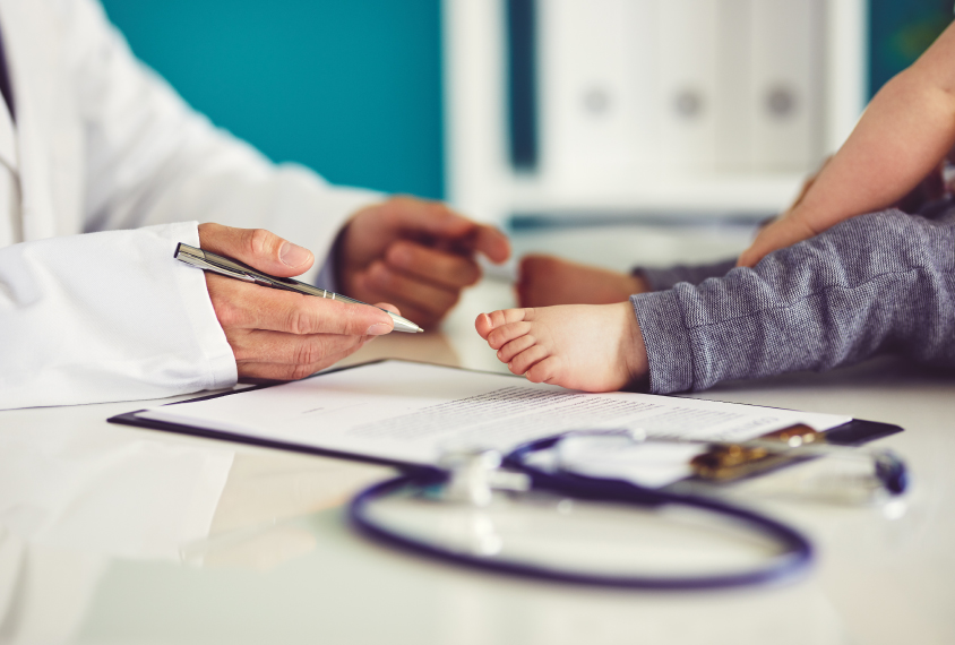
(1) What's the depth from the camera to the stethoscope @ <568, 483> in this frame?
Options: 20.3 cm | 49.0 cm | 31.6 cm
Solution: 49.0 cm
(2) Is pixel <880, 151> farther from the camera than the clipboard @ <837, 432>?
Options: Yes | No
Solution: Yes
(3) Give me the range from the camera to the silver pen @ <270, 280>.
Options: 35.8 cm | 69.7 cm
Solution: 69.7 cm
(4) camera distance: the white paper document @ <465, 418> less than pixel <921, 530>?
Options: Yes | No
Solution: No
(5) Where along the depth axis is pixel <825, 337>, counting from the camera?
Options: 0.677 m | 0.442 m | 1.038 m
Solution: 0.677 m
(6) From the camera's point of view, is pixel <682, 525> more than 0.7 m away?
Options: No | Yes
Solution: No
